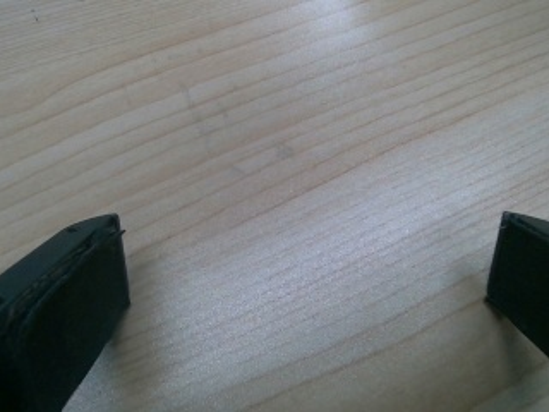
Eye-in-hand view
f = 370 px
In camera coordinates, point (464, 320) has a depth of 9.5 centimeters.
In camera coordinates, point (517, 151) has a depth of 11.7 centimeters.
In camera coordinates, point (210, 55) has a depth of 13.5 centimeters.
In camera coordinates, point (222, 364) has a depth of 9.0 centimeters.
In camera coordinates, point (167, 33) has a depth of 14.0 centimeters.
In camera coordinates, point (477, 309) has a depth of 9.6 centimeters.
